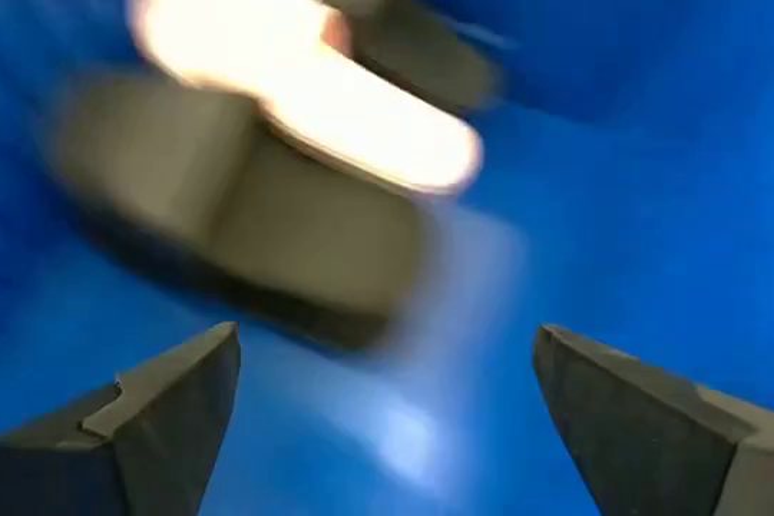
how much left or right till im lined up with the black slide at pixel (257, 215)
Answer in a sentence. Answer: I'd say 6.5 centimeters to the left.
Forward distance along the approach axis, fingertips to the black slide at pixel (257, 215)? Tell me briefly. Answer: About 18.0 centimeters along the axis.
